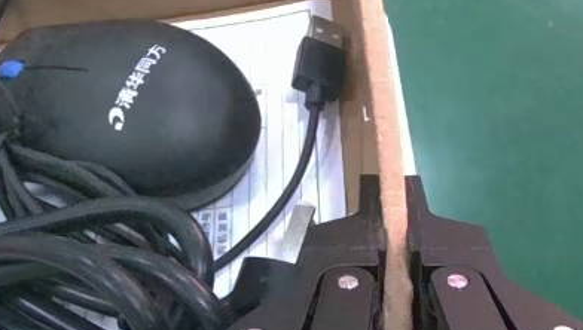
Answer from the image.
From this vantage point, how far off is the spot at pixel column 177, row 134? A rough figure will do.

~21 centimetres

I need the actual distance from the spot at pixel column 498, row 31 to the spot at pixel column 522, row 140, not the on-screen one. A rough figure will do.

~6 centimetres

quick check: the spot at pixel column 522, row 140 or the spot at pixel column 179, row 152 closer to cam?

the spot at pixel column 179, row 152

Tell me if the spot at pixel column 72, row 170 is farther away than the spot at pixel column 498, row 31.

nope

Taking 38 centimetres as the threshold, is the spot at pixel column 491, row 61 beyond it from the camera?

nope

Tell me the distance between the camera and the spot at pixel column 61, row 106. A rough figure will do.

~21 centimetres

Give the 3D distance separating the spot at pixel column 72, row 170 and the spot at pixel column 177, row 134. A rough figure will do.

~3 centimetres

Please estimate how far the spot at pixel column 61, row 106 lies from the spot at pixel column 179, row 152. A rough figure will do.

~4 centimetres

